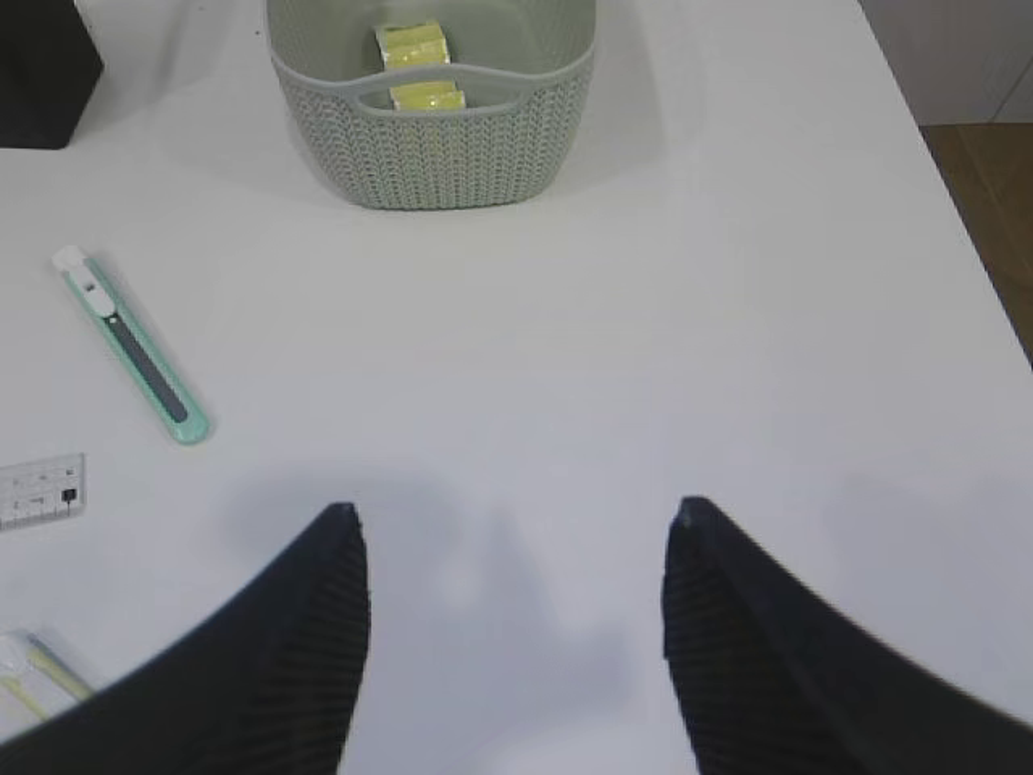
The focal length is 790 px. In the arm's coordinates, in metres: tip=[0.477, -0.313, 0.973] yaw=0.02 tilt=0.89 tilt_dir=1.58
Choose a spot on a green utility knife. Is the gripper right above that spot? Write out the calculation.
Green utility knife: pixel (120, 326)
Spot straight below the gripper: (497, 663)
Gap right in the image ≈ -0.172 m
Gap up in the image ≈ 0.147 m
Image right, in the arm's axes = (cos(yaw), sin(yaw)) = (cos(0.02), sin(0.02)) = (1.000, 0.020)
Image up, in the arm's axes = (-sin(yaw), cos(yaw)) = (-0.020, 1.000)
Move = gap right · image right + gap up · image up = -0.172 · (1.000, 0.020) + 0.147 · (-0.020, 1.000) = (-0.175, 0.144) m
Target = tip + move = (0.477, -0.313) + (-0.175, 0.144) = (0.302, -0.169) m
Distance to move = √((-0.175)² + 0.144²) = 0.227 m
Lined up (within 0.02 m)? 0.227 ≥ 0.02, so no
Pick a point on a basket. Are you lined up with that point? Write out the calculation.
Basket: pixel (522, 52)
Spot straight below the gripper: (497, 663)
Gap right in the image ≈ 0.017 m
Gap up in the image ≈ 0.359 m
Image right, in the arm's axes = (cos(yaw), sin(yaw)) = (cos(0.02), sin(0.02)) = (1.000, 0.020)
Image up, in the arm's axes = (-sin(yaw), cos(yaw)) = (-0.020, 1.000)
Move = gap right · image right + gap up · image up = 0.017 · (1.000, 0.020) + 0.359 · (-0.020, 1.000) = (0.010, 0.359) m
Target = tip + move = (0.477, -0.313) + (0.010, 0.359) = (0.487, 0.046) m
Distance to move = √(0.010² + 0.359²) = 0.359 m
Lined up (within 0.02 m)? 0.359 ≥ 0.02, so no
